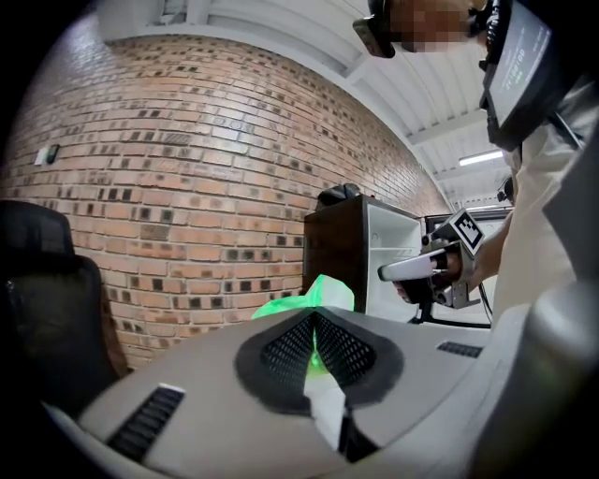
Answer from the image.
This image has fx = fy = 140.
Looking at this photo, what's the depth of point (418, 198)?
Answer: Close to 171.5 centimetres.
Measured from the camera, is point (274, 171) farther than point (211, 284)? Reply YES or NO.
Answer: YES
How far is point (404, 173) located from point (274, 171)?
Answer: They're about 169.3 centimetres apart.
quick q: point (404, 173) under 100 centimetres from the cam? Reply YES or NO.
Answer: NO
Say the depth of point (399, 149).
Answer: Roughly 152.5 centimetres from the viewpoint.
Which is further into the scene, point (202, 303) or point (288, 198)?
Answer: Farther: point (288, 198)
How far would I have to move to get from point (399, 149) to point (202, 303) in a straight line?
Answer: Estimated: 238.3 centimetres.
